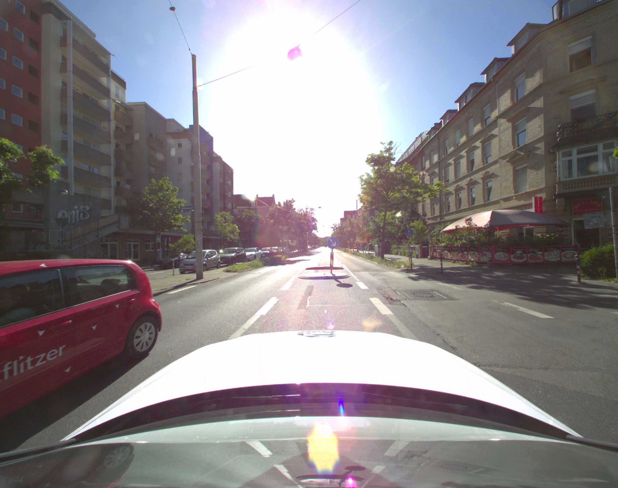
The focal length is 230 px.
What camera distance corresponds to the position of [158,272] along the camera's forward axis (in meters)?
3.83

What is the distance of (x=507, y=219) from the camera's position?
14.9 metres

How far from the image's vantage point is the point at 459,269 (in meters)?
13.3

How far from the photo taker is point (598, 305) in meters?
5.43

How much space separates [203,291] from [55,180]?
57.3 feet

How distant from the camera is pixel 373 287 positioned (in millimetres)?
7992

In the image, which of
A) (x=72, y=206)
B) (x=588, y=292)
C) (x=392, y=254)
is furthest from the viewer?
(x=392, y=254)

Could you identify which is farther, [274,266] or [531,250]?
[274,266]

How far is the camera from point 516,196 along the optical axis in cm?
1842

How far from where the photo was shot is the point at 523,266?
13.2m

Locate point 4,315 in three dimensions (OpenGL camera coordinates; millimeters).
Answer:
(-2668, -623, -1999)

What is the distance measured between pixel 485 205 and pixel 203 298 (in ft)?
83.7

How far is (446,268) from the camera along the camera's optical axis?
13957 mm

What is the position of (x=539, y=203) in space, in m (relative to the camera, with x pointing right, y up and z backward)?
(15.68, 2.66, -16.02)

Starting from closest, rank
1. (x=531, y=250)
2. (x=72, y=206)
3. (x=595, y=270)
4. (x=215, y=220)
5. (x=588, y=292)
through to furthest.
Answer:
(x=588, y=292) < (x=595, y=270) < (x=531, y=250) < (x=72, y=206) < (x=215, y=220)

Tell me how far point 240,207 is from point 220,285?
61700 mm

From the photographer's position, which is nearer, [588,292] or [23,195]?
[588,292]

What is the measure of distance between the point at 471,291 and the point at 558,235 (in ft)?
47.2

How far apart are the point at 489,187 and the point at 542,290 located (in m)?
19.2

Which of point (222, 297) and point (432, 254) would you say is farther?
point (432, 254)

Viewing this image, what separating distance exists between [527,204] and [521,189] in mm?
1554

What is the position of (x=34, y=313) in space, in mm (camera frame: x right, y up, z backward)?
(-2482, -623, -2061)

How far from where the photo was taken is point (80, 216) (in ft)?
59.5
